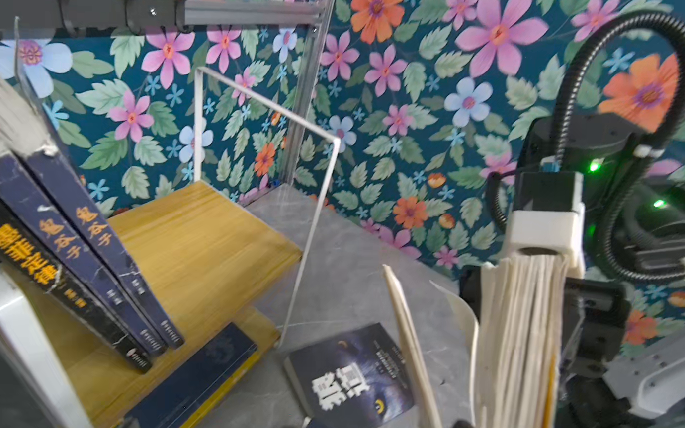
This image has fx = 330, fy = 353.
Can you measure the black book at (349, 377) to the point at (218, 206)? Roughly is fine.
33 centimeters
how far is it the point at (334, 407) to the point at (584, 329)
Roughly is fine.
35 centimeters
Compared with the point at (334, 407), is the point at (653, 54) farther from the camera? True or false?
True
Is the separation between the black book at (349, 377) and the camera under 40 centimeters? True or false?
False
